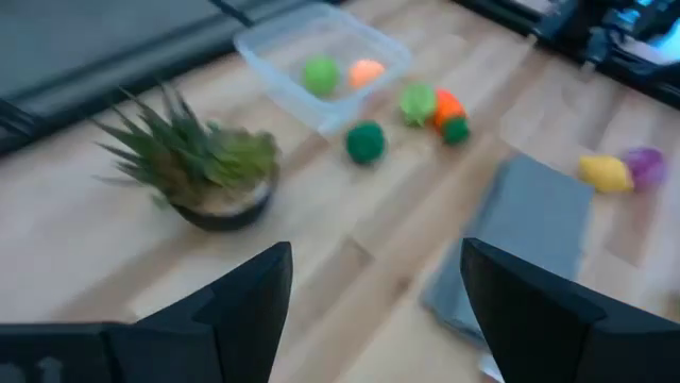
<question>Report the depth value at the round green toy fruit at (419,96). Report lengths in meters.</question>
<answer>0.444 meters.</answer>
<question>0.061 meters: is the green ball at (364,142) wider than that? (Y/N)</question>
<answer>N.</answer>
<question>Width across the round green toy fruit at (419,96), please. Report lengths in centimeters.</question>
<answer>4.6 centimeters.</answer>
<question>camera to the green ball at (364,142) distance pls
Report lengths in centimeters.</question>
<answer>38.5 centimeters.</answer>
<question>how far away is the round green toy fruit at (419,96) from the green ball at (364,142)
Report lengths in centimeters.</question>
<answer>11.6 centimeters.</answer>
